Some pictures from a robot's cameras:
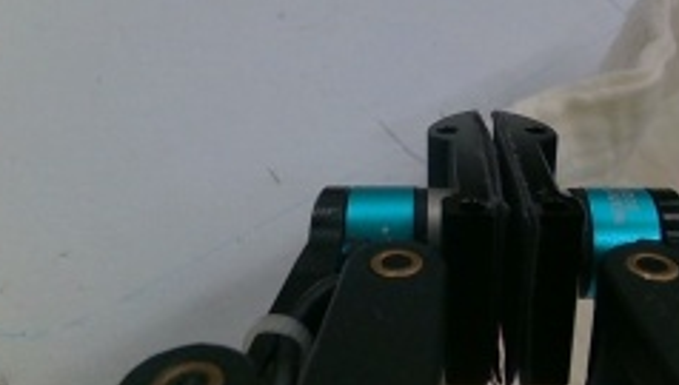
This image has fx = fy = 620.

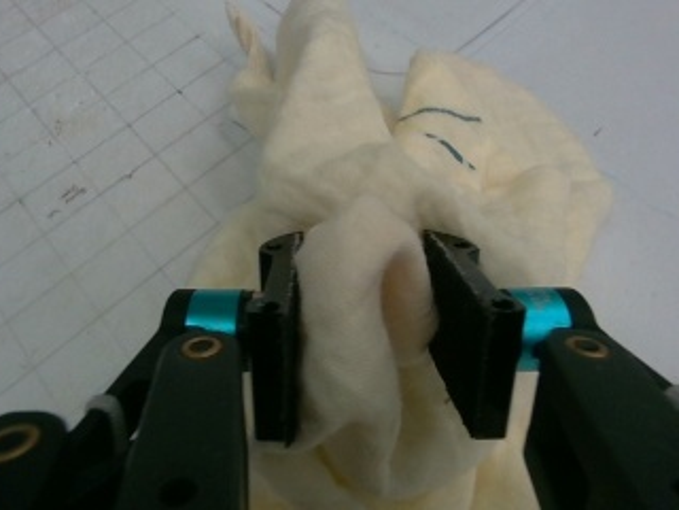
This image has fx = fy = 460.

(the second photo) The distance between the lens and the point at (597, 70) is 7 inches.
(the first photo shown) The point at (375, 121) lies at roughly 8 inches from the camera.
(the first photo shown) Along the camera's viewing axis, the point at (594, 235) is 3 inches out.
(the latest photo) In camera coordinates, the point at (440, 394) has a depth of 4 inches.
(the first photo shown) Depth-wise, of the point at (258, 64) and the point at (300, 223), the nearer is the point at (300, 223).
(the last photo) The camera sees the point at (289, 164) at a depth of 4 inches.
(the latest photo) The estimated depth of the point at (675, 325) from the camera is 5 inches.
